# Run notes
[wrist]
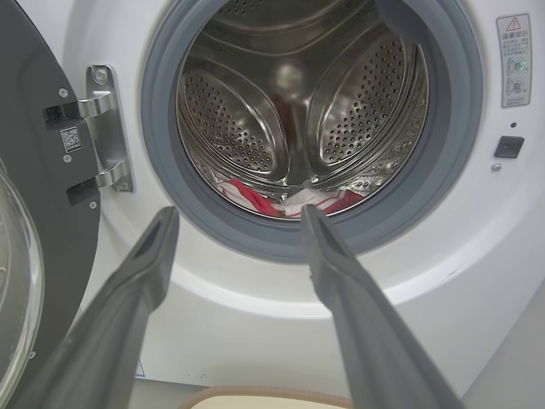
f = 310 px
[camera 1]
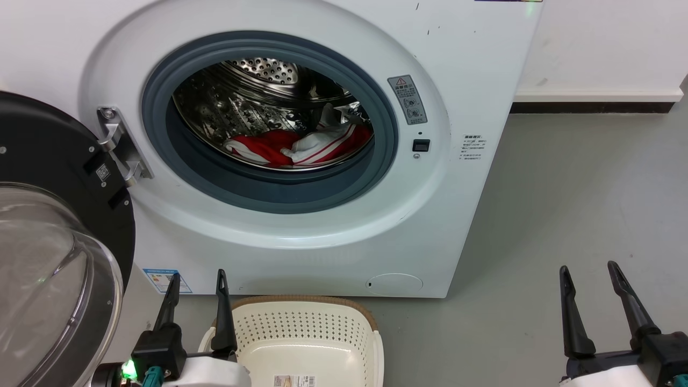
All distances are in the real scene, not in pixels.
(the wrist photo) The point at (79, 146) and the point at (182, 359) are 38.2cm apart.
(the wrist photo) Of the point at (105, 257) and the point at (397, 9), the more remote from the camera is the point at (105, 257).
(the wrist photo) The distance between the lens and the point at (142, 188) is 36.4cm.
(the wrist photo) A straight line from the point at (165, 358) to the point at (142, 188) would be 30.5cm long.
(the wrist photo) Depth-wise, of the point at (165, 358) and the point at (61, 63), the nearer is the point at (61, 63).
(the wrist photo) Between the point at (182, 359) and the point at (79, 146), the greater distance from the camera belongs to the point at (182, 359).
